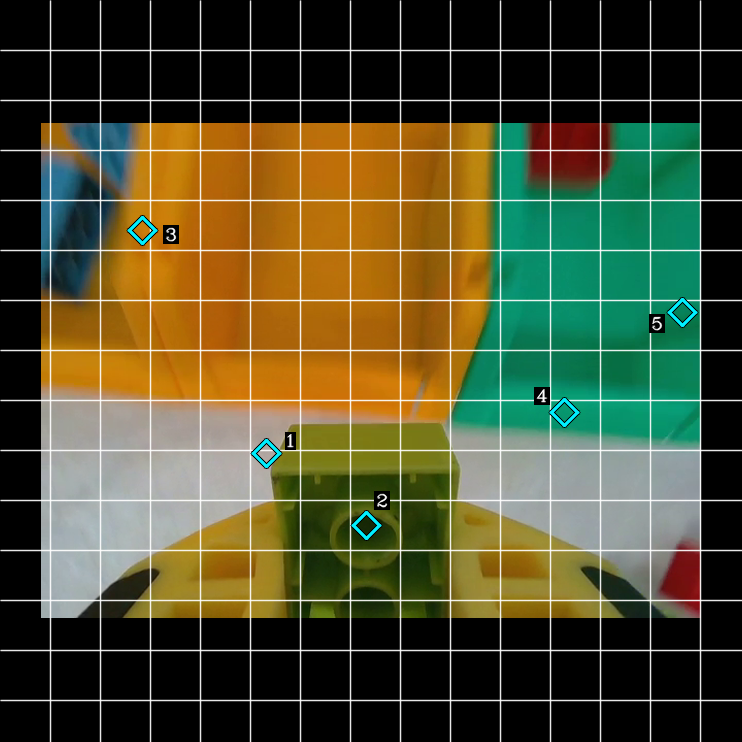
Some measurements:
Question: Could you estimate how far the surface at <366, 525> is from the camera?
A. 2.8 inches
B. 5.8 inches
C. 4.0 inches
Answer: A

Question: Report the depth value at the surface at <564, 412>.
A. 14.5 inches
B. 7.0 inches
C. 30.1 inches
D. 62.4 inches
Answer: B

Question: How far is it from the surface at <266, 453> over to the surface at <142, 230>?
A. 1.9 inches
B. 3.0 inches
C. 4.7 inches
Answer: C

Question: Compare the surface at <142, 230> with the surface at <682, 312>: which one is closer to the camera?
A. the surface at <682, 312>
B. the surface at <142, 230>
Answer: B

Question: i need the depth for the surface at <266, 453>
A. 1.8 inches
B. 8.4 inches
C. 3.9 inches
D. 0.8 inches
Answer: B

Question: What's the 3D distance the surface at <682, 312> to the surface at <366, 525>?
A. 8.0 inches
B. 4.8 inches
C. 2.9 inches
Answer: A

